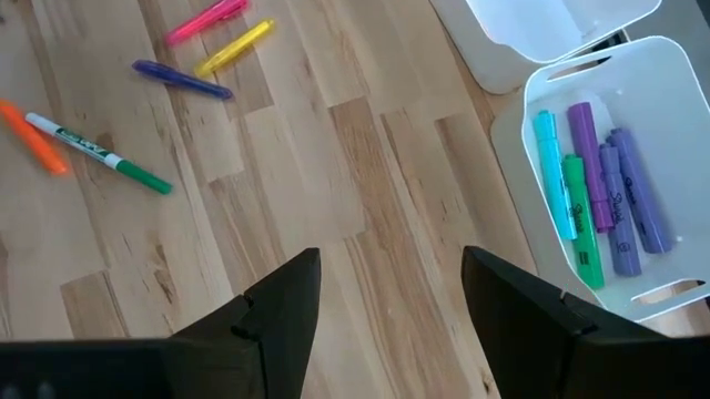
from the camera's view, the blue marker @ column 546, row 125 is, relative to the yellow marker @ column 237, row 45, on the right.
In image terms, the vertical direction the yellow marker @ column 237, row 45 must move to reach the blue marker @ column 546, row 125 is down.
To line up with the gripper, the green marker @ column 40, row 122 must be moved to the right in this image.
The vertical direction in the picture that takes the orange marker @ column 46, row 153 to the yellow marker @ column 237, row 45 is up.
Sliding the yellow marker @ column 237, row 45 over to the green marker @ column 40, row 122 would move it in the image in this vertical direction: down.
